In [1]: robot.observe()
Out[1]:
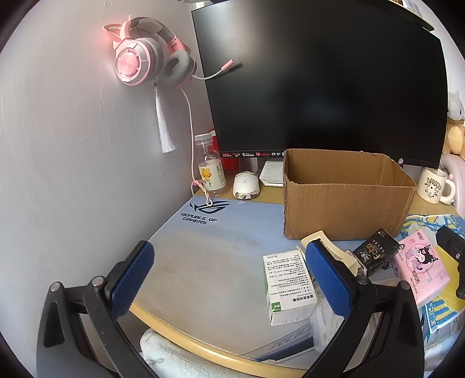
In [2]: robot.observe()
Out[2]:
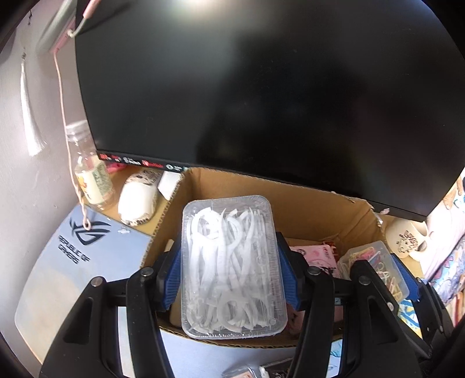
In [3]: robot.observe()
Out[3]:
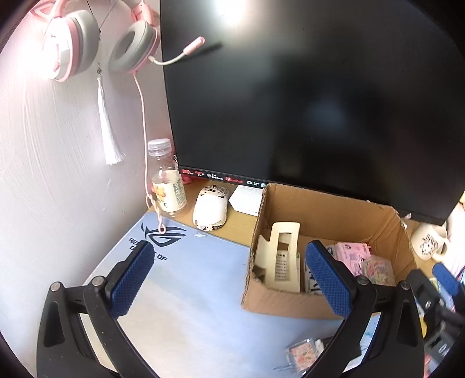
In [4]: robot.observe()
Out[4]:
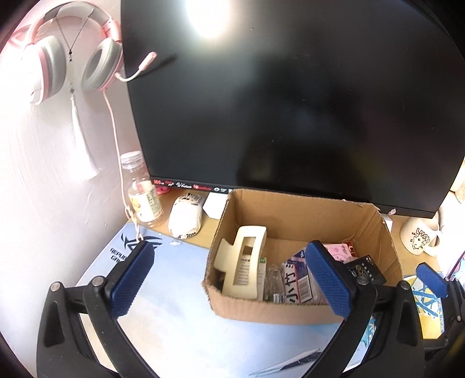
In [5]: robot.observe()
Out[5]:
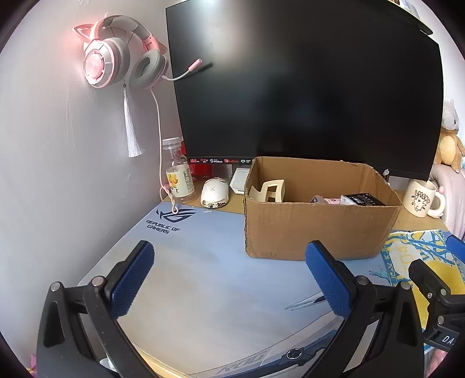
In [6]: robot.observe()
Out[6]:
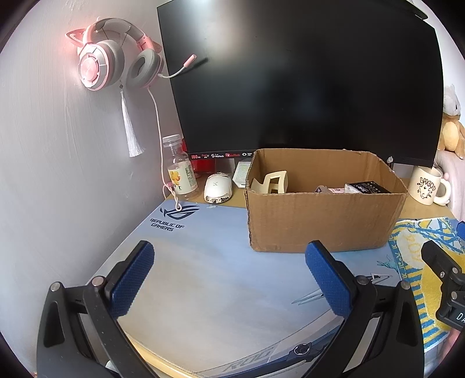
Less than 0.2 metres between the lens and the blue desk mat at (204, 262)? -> No.
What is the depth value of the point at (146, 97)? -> 0.367 metres.
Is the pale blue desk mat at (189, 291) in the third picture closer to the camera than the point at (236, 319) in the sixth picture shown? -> No.
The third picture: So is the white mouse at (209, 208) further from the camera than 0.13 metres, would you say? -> Yes.
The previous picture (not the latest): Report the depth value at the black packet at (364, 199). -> 0.199 metres.
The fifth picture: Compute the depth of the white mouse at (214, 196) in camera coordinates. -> 0.387 metres.
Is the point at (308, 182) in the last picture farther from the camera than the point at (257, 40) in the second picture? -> Yes.
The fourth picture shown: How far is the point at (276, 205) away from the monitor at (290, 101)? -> 0.146 metres.
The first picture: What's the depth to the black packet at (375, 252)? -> 0.174 metres.
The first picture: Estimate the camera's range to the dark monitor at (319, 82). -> 0.257 metres.
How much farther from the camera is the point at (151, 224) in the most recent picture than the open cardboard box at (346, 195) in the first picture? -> 0.142 metres.
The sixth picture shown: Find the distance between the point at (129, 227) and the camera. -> 0.362 metres.
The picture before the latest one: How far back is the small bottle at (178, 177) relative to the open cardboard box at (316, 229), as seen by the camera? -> 0.183 metres.
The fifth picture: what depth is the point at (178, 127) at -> 0.502 metres.
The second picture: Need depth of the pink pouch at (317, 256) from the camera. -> 0.189 metres.
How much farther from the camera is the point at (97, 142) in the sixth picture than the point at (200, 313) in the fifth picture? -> 0.091 metres.
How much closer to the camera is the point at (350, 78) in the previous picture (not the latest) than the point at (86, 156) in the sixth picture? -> 0.042 metres.
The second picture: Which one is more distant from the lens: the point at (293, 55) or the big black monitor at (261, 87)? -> The big black monitor at (261, 87).
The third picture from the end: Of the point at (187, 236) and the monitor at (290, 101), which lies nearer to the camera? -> The monitor at (290, 101).
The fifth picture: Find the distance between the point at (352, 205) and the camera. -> 0.168 metres.
